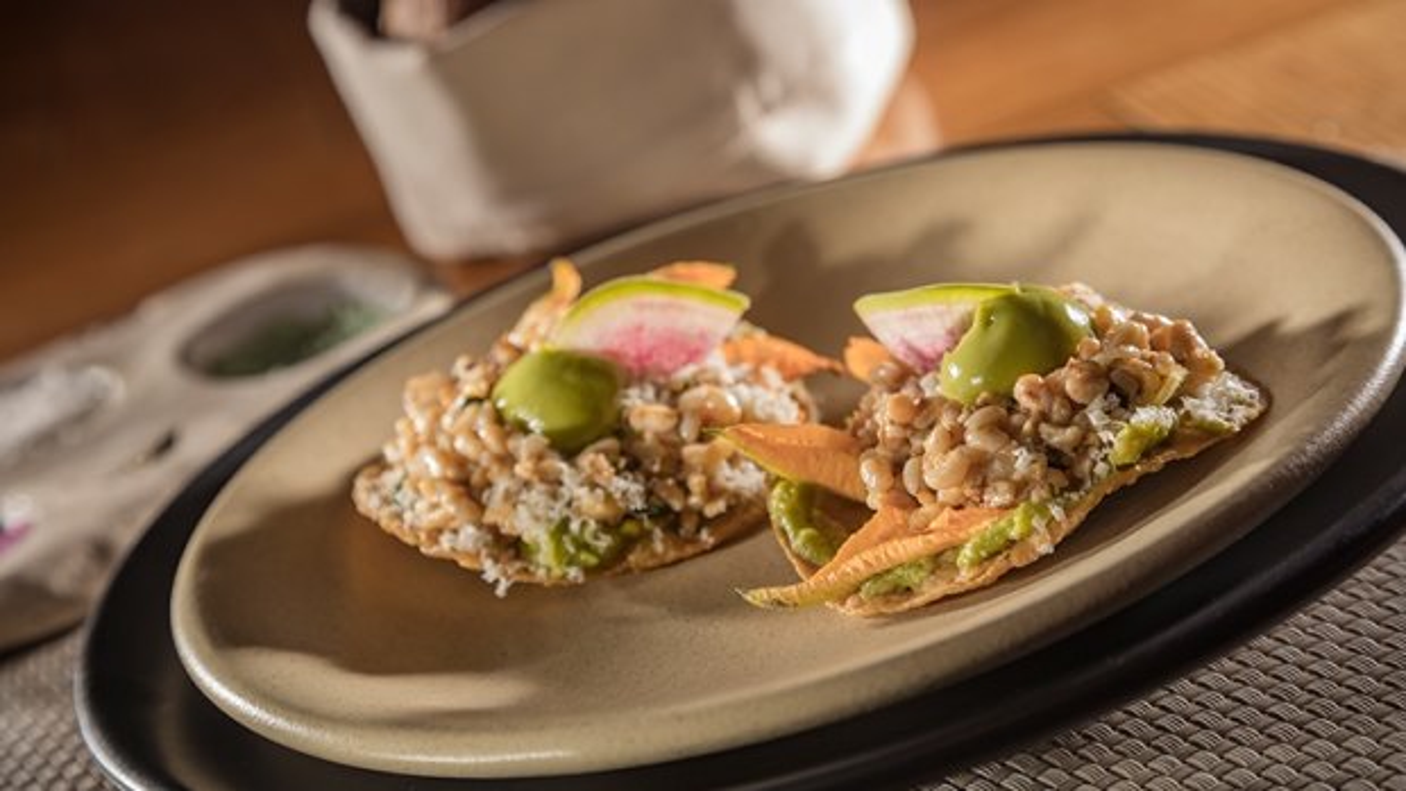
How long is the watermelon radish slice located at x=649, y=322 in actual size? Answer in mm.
41 mm.
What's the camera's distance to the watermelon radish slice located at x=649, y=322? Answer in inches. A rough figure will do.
25 in.
